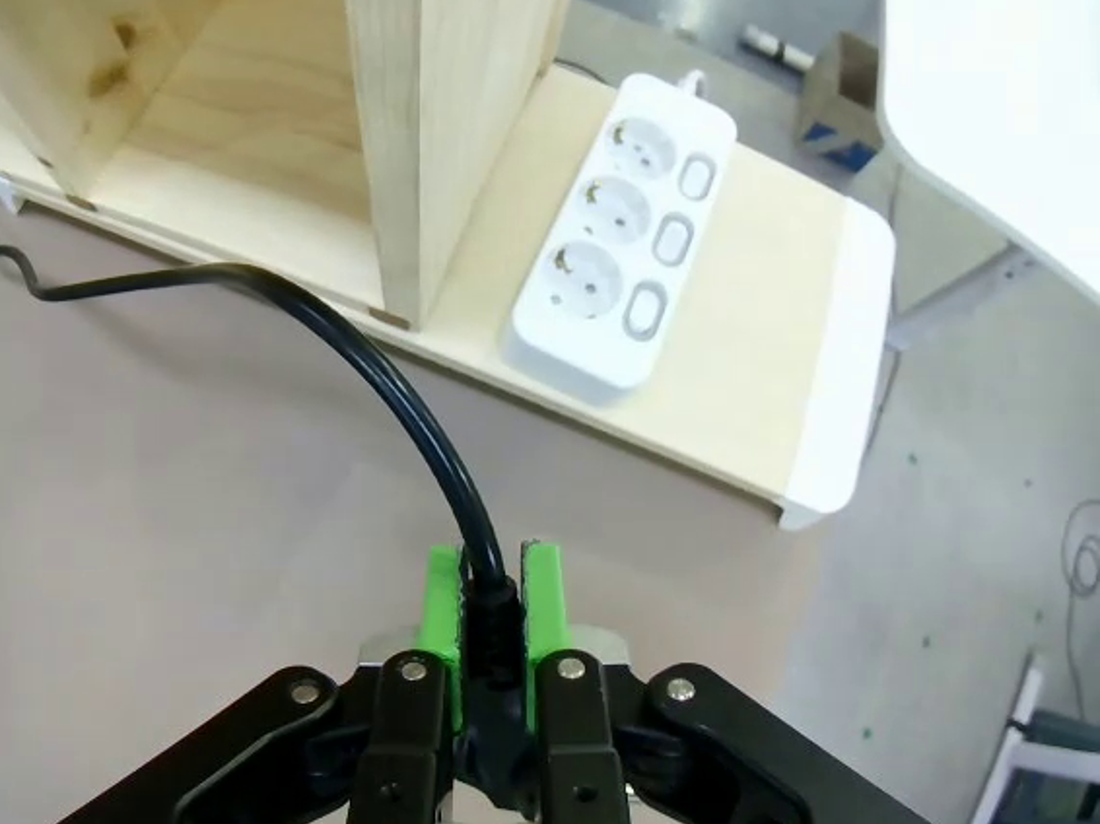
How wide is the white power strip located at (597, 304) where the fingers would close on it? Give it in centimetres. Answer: 6.7 centimetres
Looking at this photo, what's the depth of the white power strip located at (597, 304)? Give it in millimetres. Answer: 316 millimetres
